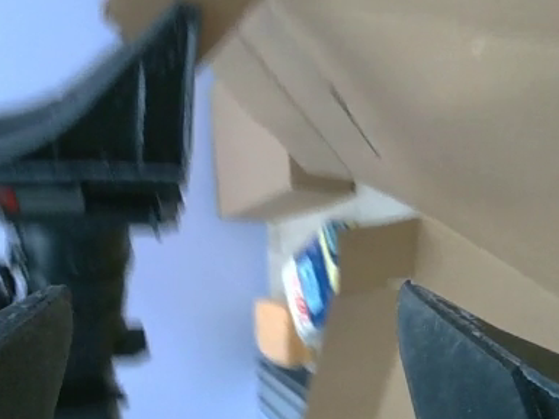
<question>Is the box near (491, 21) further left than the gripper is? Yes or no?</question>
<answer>No.</answer>
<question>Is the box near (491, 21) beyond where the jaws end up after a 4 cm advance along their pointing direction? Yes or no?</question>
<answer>Yes.</answer>
